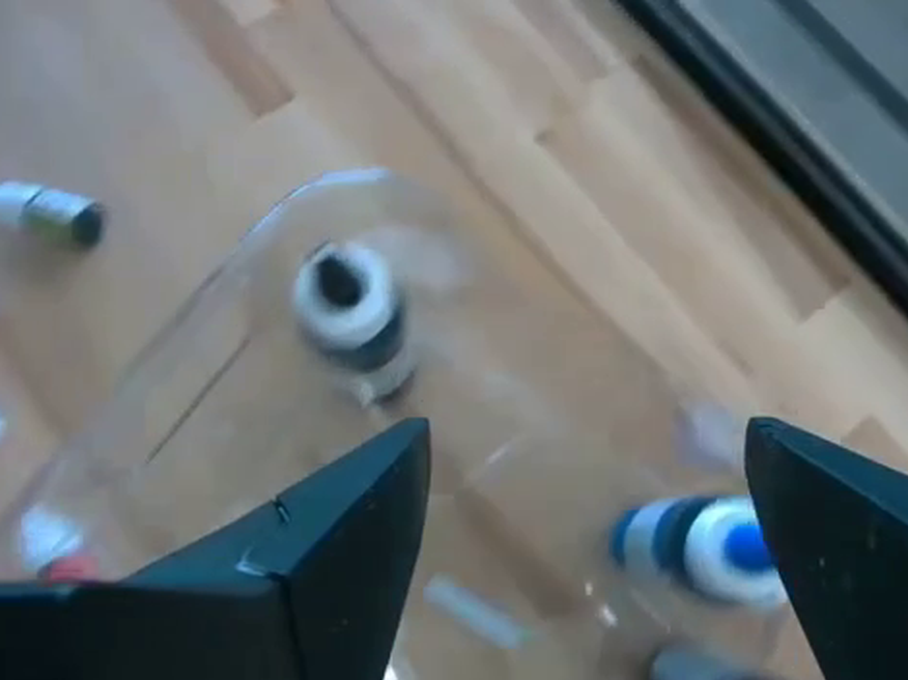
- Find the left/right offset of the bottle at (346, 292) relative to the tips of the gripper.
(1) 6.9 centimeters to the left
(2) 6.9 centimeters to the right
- 1
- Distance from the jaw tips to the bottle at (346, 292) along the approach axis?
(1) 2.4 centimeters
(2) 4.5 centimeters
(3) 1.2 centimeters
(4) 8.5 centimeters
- 4
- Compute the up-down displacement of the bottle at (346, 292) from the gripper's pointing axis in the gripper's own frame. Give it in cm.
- 0.5 centimeters up.
